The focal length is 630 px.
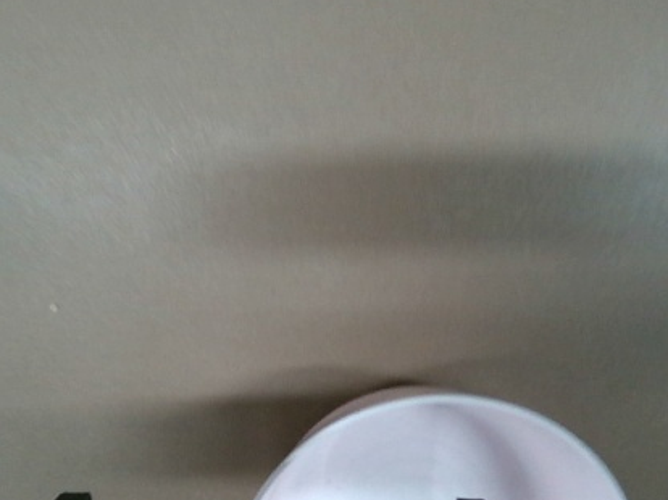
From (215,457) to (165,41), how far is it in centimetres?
13.8

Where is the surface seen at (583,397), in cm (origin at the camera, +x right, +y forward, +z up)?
(8.6, 21.4, -5.1)

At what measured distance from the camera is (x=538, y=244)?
0.687ft

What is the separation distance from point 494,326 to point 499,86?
7.8 centimetres

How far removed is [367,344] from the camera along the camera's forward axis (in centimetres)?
21.0

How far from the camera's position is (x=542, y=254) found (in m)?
0.210

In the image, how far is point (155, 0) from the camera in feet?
0.652

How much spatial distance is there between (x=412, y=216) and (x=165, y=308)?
3.43 inches

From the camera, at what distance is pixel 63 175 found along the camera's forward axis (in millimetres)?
201

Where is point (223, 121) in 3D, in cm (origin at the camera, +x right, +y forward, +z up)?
(-3.5, 20.2, 4.1)

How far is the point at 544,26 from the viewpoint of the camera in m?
0.204

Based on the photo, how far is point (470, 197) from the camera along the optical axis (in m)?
0.207

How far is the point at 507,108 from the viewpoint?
20.6cm

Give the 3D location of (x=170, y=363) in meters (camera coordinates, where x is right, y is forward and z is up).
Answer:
(-0.055, 0.207, -0.039)

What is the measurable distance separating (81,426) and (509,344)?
0.149m

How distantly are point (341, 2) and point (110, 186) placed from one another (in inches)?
3.68

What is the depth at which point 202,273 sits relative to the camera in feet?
0.675

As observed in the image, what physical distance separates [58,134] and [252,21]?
71 millimetres
